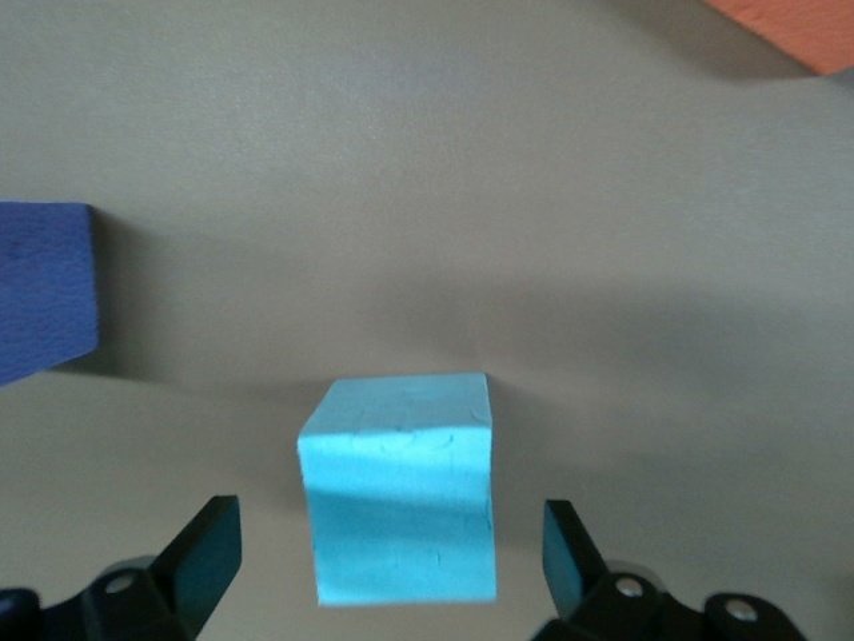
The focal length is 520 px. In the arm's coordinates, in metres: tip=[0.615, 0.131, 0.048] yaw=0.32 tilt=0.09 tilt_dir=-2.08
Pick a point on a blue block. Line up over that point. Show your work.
Blue block: pixel (48, 314)
Where the gripper would land: (396, 510)
Gap right in the image ~ -0.130 m
Gap up in the image ~ 0.060 m
Image right, in the arm's axes = (cos(yaw), sin(yaw)) = (cos(0.32), sin(0.32)) = (0.949, 0.315)
Image up, in the arm's axes = (-sin(yaw), cos(yaw)) = (-0.315, 0.949)
Move = gap right * image right + gap up * image up = -0.130 * (0.949, 0.315) + 0.060 * (-0.315, 0.949) = (-0.142, 0.016) m
Target = tip + move = (0.615, 0.131) + (-0.142, 0.016) = (0.473, 0.147) m
Distance to move = sqrt((-0.142)**2 + 0.016**2) = 0.143 m
Lined up already (within 0.02 m)? 0.143 >= 0.02, so no
